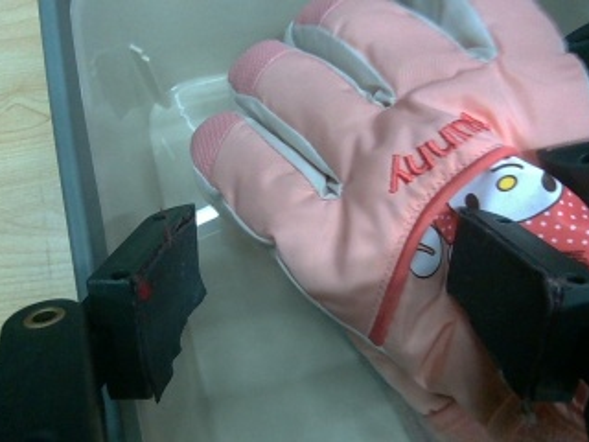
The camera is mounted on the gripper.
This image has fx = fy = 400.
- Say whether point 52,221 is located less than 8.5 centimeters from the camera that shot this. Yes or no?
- no
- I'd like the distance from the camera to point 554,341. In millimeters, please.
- about 63 millimeters
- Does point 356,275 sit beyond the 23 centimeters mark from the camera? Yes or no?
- no
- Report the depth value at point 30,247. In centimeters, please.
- about 17.4 centimeters
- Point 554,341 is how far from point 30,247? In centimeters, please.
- about 19.3 centimeters
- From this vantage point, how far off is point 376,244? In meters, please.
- about 0.093 meters
